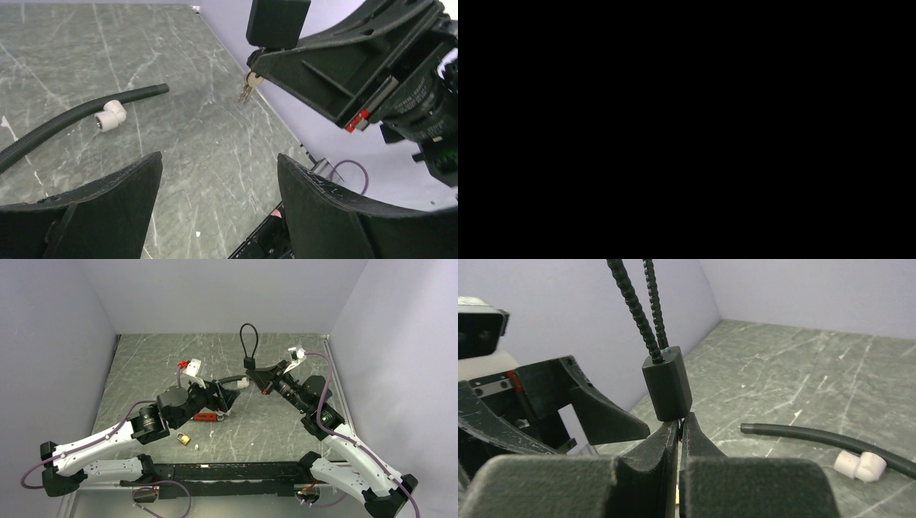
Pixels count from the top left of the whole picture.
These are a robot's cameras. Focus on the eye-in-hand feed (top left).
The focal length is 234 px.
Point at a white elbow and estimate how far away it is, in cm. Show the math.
Location: (110, 116)
Edge pixels: (98, 124), (122, 107)
Span in the image = √((122 − 98)² + (124 − 107)²) = 29 px
Actual span ≈ 5.7 cm
Depth = focal length × actual span / span in the image = 234 × 5.7 / 29 = 46.0 cm
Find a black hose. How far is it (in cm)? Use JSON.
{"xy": [54, 121], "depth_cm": 40.6}
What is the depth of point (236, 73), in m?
0.759
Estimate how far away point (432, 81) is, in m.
0.185
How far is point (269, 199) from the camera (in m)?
0.572
